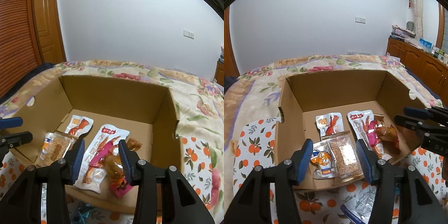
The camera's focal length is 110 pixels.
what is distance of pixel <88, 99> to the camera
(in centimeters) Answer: 30.5 cm.
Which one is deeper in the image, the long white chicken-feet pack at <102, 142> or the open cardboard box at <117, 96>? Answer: The open cardboard box.
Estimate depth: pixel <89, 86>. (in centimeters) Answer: 27.7 cm.
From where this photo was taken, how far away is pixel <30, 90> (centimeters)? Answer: 45.3 cm.
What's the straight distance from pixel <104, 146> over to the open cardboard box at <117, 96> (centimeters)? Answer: 13.0 cm.
